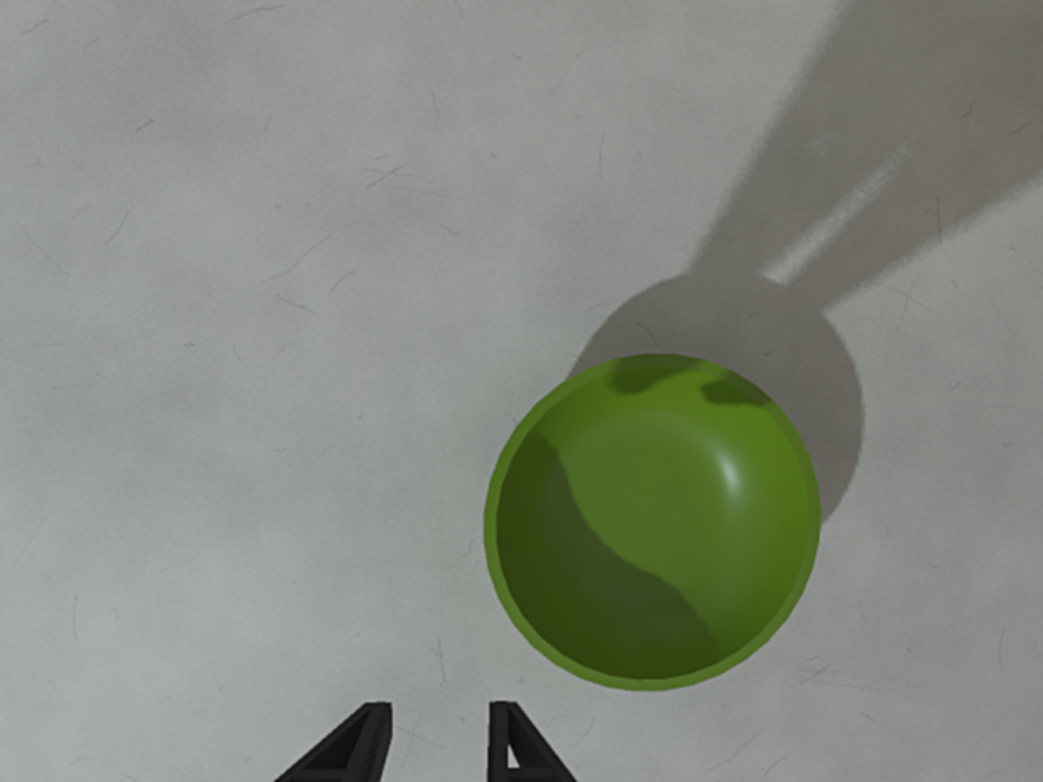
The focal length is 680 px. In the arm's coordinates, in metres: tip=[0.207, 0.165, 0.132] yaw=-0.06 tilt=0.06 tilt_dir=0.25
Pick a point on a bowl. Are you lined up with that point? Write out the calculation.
Bowl: at (652, 522)
Spot straight below the gripper: (450, 573)
Offset right in the image ≈ 0.054 m
Offset up in the image ≈ 0.014 m
Image right, in the arm's axes = (cos(yaw), sin(yaw)) = (cos(-0.06), sin(-0.06)) = (0.998, -0.060)
Image up, in the arm's axes = (-sin(yaw), cos(yaw)) = (0.060, 0.998)
Move = offset right * image right + offset up * image up = 0.054 * (0.998, -0.060) + 0.014 * (0.060, 0.998) = (0.055, 0.011) m
New position = tip + move = (0.207, 0.165) + (0.055, 0.011) = (0.262, 0.176) m
Distance to move = sqrt(0.055^2 + 0.011^2) = 0.056 m
Lined up (within 0.02 m)? 0.056 >= 0.02, so no
